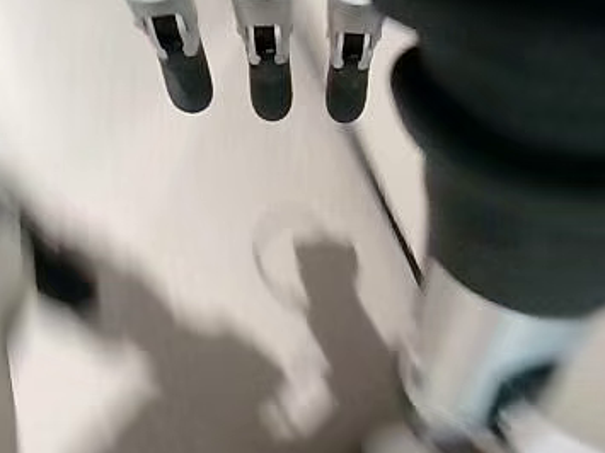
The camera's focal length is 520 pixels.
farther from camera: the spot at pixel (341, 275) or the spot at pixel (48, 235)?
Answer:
The spot at pixel (341, 275)
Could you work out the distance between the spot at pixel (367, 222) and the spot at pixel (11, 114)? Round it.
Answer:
Around 19 inches
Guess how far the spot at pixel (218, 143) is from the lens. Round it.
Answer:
Around 28 inches
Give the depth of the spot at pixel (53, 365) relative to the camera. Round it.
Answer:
Around 25 inches
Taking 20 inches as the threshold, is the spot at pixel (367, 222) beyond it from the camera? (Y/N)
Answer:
Y
